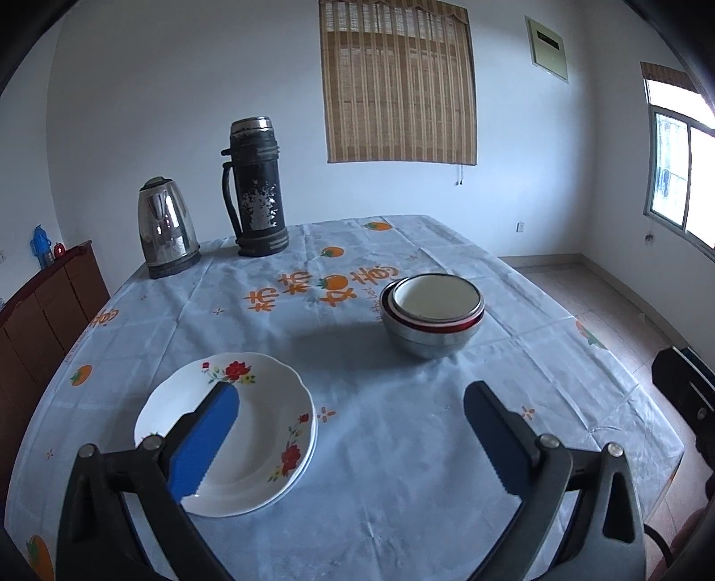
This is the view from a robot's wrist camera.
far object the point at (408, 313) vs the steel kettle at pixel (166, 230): The steel kettle at pixel (166, 230)
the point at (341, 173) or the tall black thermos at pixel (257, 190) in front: The tall black thermos at pixel (257, 190)
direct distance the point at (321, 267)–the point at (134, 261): 2146 mm
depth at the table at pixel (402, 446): 224 mm
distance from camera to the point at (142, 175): 1424 mm
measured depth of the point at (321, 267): 547 mm
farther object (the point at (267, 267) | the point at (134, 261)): The point at (134, 261)
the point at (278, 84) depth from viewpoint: 1330 mm
